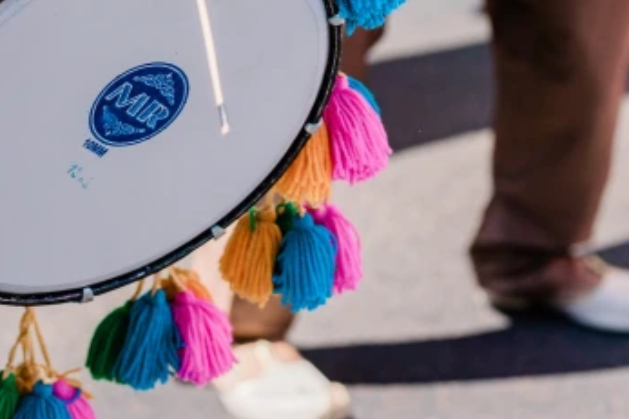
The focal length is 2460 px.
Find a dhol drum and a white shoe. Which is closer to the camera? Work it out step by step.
Dhol drum: pixel (93, 2), depth: about 162.8 cm
White shoe: pixel (283, 396), depth: about 252.7 cm
Compare the depths: 162.8 < 252.7
Closer to the camera: dhol drum
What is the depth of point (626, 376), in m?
2.60
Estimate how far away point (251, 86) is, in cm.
175.0
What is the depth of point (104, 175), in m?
1.72
